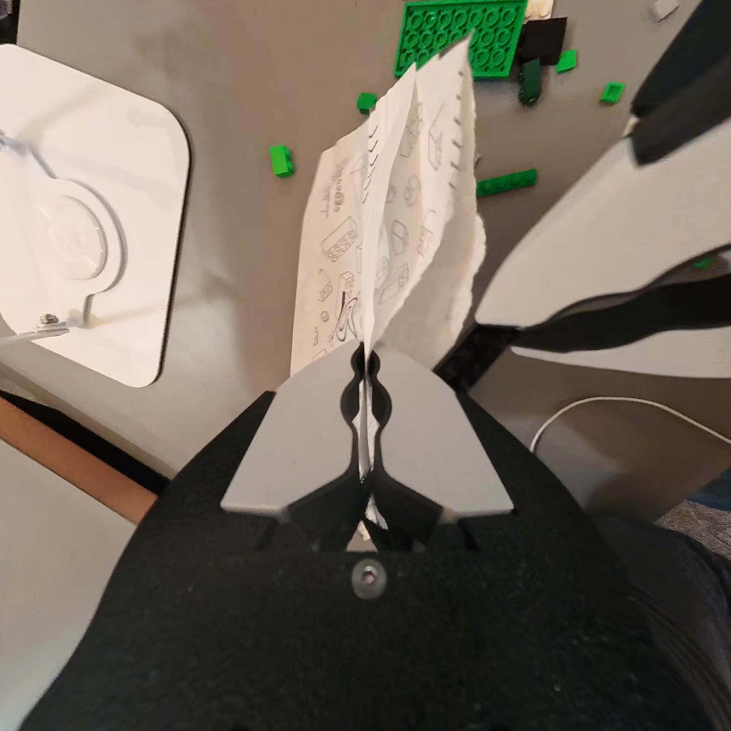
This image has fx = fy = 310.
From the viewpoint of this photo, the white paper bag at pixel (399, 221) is 4.3in away.
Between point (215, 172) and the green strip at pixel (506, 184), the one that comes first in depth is the green strip at pixel (506, 184).
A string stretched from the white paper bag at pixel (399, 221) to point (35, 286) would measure 13.5in.
